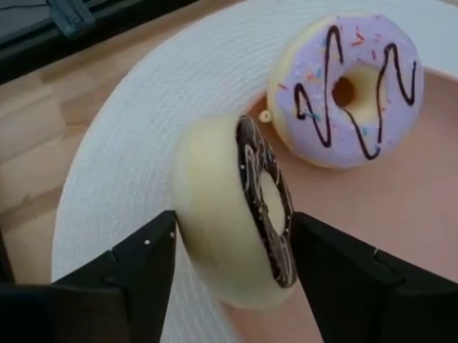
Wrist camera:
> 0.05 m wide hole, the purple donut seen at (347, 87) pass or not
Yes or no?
no
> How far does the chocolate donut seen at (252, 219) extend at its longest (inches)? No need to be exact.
3 in
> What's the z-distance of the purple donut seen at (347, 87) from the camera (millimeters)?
164 mm
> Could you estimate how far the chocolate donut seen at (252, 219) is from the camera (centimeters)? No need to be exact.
9 cm
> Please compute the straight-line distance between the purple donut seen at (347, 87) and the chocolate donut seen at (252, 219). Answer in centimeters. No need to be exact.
11 cm
